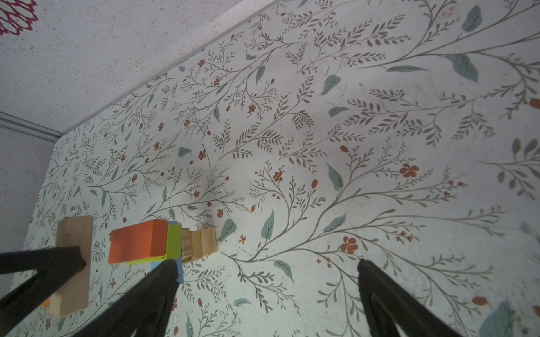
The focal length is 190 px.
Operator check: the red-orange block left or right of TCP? left
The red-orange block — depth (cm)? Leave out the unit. 16.8
